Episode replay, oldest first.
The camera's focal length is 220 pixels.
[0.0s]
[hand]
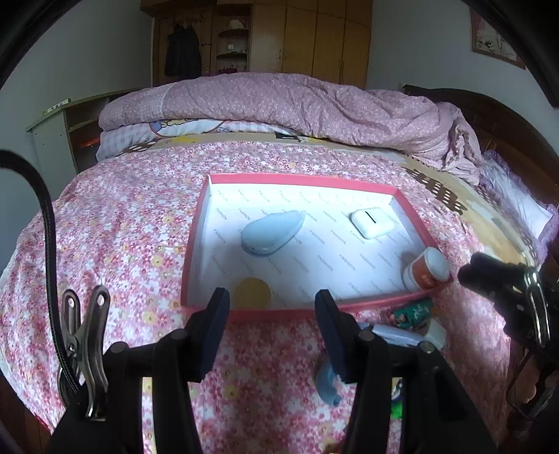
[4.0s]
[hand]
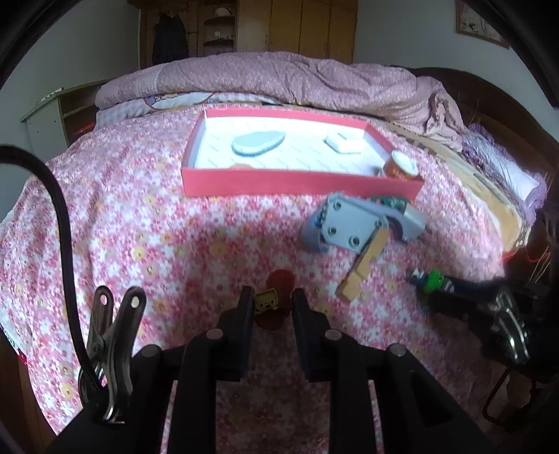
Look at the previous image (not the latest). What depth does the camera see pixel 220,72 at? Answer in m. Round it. Pixel 220,72 sits about 2.25 metres away.
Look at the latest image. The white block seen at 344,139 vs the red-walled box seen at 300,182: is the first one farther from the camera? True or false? True.
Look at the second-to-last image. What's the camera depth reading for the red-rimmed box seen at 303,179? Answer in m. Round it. Looks like 0.27 metres.
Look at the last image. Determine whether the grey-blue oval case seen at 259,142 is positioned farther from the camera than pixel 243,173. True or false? True.
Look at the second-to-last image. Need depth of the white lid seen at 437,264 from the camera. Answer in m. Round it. Approximately 0.17 metres.
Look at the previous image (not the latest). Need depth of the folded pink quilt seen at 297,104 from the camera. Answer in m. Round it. Its depth is about 0.62 metres.
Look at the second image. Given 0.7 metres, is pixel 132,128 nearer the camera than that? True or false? True.
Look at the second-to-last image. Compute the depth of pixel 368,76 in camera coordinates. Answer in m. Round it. Roughly 2.06 metres.
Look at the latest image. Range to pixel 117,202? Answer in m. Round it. It's about 0.18 metres away.
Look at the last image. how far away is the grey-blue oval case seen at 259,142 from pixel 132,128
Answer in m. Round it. About 0.34 metres apart.
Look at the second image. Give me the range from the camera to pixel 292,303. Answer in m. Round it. Approximately 0.11 metres.
